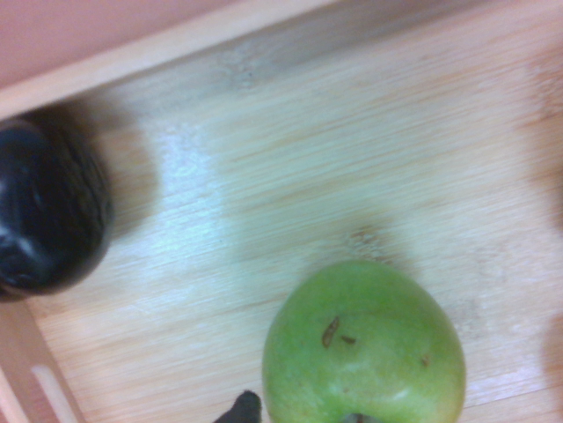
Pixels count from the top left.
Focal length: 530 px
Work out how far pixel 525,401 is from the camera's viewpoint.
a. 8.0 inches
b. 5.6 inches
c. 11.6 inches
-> a.
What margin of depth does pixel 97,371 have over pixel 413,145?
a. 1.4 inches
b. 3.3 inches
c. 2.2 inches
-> a.
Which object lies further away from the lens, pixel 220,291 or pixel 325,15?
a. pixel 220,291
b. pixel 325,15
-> a.
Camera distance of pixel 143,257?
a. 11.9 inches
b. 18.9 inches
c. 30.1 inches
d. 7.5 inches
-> d.
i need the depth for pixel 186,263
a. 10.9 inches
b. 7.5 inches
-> b.
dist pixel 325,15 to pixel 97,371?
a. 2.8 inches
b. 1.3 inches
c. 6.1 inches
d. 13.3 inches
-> c.
